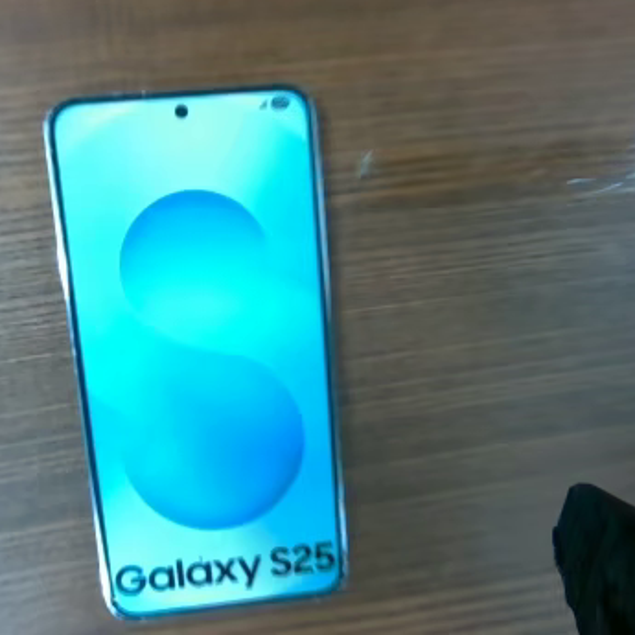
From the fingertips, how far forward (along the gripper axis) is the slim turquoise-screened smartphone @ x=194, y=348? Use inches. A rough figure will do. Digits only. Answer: 3
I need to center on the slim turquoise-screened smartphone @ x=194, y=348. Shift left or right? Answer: left
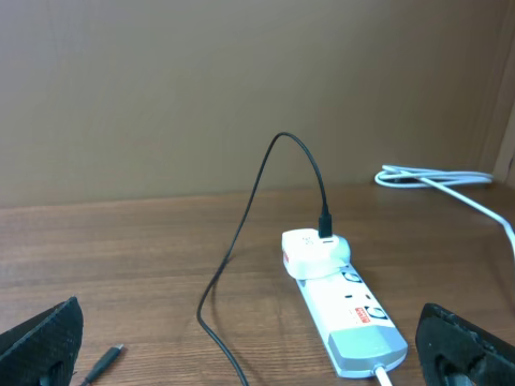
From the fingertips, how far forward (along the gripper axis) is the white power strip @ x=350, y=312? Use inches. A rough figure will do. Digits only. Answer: 7
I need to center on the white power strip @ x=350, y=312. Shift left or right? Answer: right
